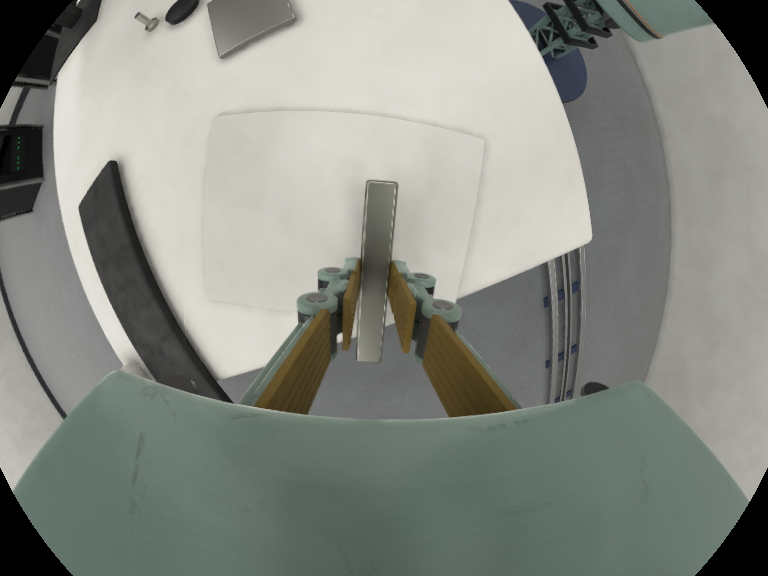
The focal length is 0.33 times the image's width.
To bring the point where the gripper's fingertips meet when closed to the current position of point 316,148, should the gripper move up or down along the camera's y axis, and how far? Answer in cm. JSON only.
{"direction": "up", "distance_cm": 13.6}

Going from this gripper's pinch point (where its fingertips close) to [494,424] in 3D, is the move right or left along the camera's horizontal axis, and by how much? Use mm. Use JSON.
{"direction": "right", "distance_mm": 23}

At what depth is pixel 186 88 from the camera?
175mm

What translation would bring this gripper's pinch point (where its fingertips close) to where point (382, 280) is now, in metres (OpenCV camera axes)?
(0.006, -0.005, 0.016)

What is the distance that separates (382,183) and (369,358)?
0.526 feet

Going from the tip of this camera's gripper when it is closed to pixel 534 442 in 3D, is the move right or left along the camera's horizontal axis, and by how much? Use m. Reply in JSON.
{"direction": "right", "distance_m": 0.028}

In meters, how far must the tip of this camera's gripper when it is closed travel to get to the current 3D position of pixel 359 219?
0.083

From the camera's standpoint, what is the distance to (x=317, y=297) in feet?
0.410

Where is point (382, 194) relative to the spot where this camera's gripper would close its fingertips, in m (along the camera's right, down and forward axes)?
(0.006, -0.071, -0.009)

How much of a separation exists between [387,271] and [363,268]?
20mm

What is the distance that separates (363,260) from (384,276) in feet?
0.073

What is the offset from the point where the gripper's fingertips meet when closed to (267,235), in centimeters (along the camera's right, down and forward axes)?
(-11.5, -5.3, 4.5)

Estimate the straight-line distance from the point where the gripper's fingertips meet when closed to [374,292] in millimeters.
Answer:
20

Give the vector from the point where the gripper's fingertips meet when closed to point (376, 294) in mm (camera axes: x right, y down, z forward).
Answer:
(1, 7, 20)

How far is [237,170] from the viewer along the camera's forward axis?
0.219m

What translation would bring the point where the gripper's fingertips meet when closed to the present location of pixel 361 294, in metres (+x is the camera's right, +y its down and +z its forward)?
(-0.012, 0.007, 0.019)

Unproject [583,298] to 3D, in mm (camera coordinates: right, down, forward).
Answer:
(1107, 58, 1117)

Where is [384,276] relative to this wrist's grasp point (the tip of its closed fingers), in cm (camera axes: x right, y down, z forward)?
(0.7, -0.8, 1.4)

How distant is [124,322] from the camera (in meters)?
0.246

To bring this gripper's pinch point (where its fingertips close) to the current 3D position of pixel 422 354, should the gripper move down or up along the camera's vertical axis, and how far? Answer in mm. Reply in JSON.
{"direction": "down", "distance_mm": 37}
